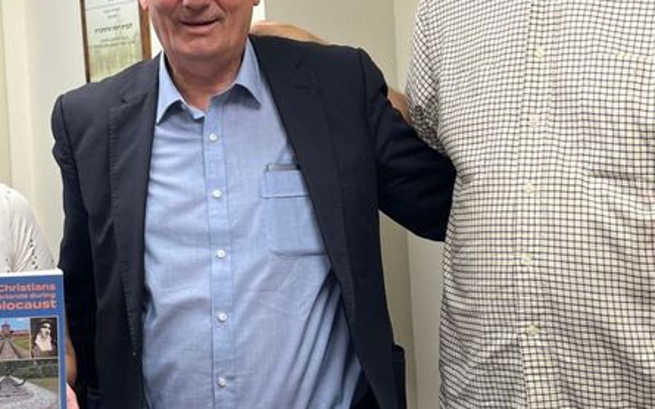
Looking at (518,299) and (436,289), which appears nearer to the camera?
(518,299)

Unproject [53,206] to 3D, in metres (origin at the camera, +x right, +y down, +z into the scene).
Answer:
(-0.80, 0.01, 3.12)

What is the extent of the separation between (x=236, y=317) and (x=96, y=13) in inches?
60.8

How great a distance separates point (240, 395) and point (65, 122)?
1.68 feet

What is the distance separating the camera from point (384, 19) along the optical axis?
2687mm

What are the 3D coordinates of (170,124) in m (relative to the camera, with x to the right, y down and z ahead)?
(-0.24, -0.12, 1.63)

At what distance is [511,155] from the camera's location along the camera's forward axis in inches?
60.1

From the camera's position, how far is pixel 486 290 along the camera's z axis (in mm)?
1556

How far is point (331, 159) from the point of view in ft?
5.23

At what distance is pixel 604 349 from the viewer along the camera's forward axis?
147 cm

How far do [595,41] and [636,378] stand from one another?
1.44 ft

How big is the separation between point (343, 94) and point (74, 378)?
597 mm

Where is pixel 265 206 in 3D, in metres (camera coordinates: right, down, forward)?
(-0.09, 0.00, 1.58)

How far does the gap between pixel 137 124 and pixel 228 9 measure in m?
0.23

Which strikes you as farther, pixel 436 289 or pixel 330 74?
pixel 436 289

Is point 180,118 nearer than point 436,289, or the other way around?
point 180,118

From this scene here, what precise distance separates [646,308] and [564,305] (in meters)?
0.10

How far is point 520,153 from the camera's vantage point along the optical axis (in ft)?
4.98

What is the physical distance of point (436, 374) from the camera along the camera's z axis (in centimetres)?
272

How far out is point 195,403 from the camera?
156cm

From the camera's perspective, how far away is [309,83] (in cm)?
164
